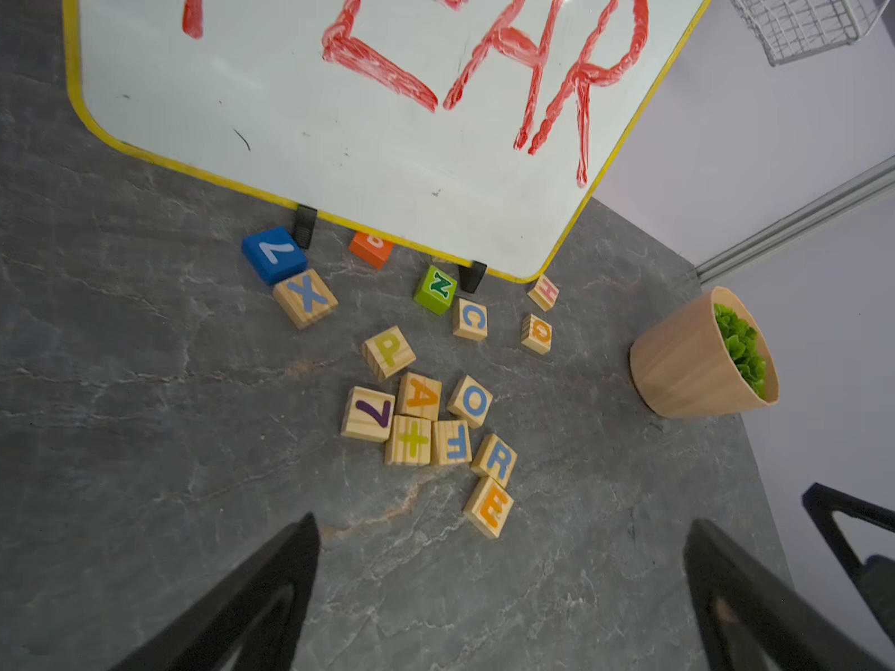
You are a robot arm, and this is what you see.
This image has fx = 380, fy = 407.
Which direction, right or left, would you tug the plant pot seen at (688, 378) to get it farther from the middle of the image?
right
Would a gripper entering from the left border of the photo reach the plant pot seen at (688, 378) sooner than one entering from the right border?
no
Suppose a camera move to centre the whiteboard seen at (270, 96) is too large. Which side of centre will the whiteboard seen at (270, 96) end up on, left or right?
right
